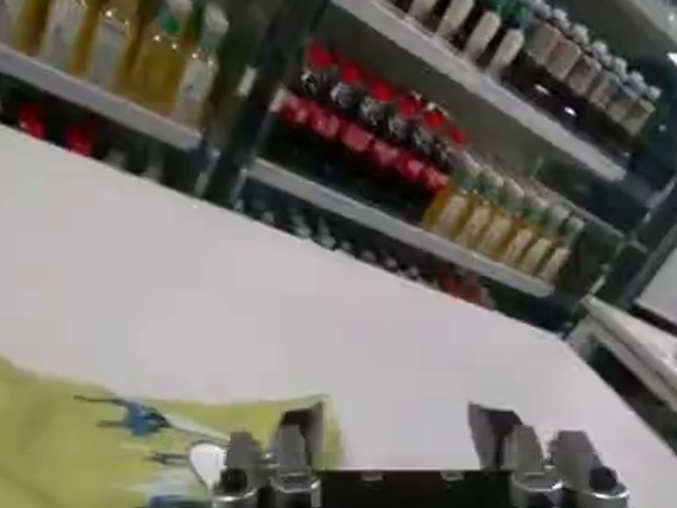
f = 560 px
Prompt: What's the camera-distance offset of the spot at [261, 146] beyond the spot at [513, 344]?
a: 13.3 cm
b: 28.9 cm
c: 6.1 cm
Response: b: 28.9 cm

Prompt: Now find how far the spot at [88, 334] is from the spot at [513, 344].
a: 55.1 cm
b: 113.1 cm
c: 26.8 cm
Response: a: 55.1 cm

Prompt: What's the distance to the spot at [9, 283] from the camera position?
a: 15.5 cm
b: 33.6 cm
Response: b: 33.6 cm

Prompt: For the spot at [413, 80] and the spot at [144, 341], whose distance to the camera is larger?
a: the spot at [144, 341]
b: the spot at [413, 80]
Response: b: the spot at [413, 80]

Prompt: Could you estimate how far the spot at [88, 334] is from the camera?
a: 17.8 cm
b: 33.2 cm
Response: b: 33.2 cm

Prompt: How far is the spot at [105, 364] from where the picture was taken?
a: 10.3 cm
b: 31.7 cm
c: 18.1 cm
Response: b: 31.7 cm

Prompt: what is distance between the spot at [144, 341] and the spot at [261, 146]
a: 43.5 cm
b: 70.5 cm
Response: b: 70.5 cm

